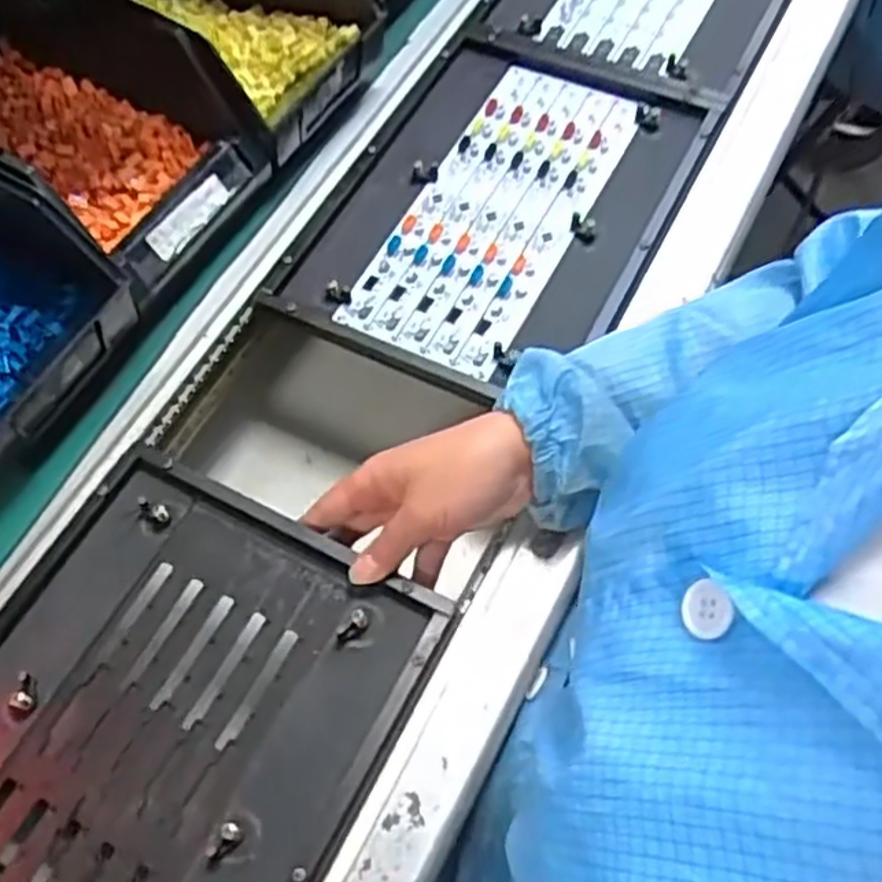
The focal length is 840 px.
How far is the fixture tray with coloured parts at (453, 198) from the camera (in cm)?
62.9
